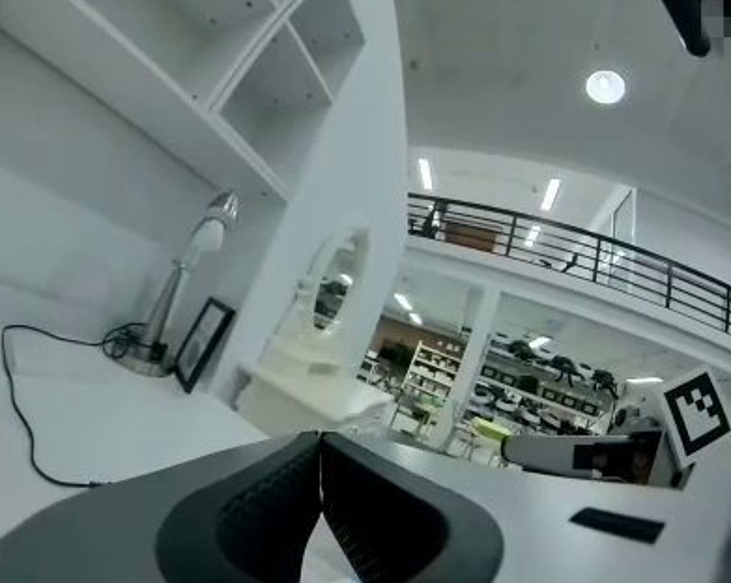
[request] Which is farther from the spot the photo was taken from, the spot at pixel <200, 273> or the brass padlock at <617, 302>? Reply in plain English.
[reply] The camera can't see the brass padlock from here.
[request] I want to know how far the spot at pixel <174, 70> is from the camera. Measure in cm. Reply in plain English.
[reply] About 46.1 centimeters from the camera.
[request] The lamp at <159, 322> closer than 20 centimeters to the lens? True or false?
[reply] false
